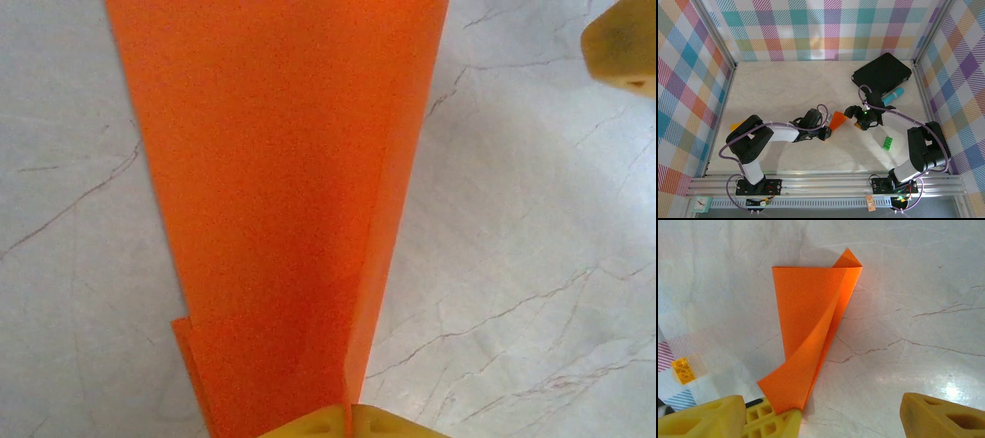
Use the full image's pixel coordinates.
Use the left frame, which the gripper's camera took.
* **the paper plane at column 286, row 199 distance from fingertips:** 5.7 cm
